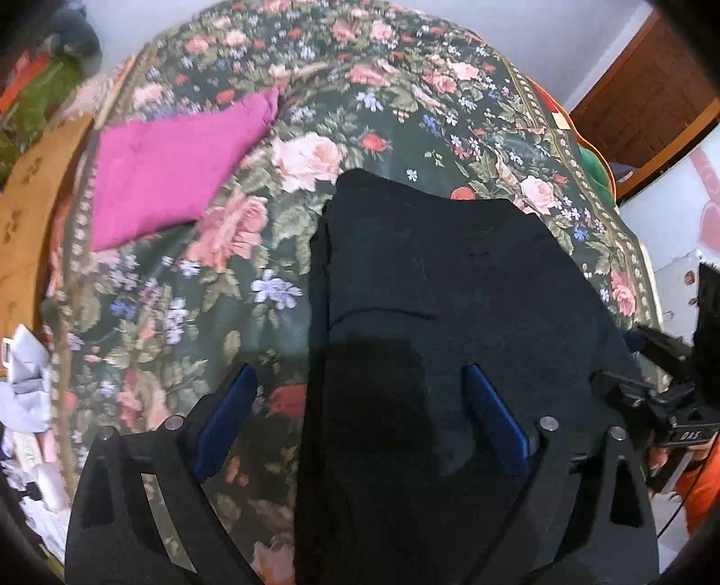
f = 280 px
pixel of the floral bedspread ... x=314, y=112
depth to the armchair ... not in frame
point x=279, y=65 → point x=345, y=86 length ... 22.6 centimeters
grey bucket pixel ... not found
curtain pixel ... curtain not visible
